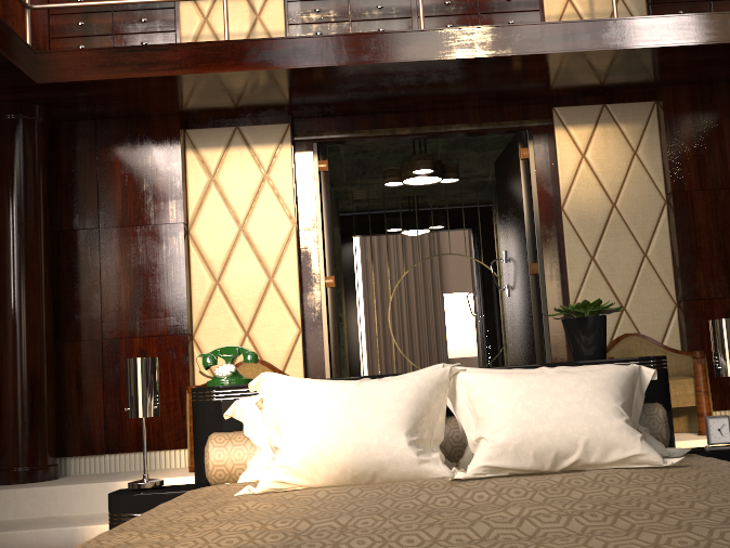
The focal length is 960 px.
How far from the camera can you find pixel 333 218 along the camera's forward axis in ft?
23.4

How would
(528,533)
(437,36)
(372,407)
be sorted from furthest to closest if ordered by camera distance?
(437,36), (372,407), (528,533)

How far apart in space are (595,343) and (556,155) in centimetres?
250

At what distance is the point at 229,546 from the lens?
1.56 meters

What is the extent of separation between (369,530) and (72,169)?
13.9ft

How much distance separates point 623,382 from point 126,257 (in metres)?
3.51

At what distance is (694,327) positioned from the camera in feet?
16.9

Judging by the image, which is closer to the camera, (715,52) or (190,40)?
(715,52)

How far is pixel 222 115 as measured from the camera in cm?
545

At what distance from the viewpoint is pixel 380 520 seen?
165 cm

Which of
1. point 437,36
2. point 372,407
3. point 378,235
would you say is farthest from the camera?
point 378,235

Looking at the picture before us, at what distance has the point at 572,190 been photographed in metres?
5.37

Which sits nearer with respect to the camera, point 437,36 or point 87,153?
point 437,36

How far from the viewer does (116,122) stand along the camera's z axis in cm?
540

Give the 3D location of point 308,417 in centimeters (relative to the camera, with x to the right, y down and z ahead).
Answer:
(-14, 35, 235)

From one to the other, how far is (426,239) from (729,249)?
8.54 feet

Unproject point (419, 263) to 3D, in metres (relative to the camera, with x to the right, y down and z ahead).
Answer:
(0.42, -0.08, 7.28)

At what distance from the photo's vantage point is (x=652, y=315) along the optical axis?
17.3 feet

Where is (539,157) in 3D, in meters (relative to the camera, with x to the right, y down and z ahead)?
(1.02, -0.68, 5.53)

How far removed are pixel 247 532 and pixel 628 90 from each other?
4379mm

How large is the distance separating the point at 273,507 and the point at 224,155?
145 inches

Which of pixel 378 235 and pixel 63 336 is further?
pixel 378 235

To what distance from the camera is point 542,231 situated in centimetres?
548
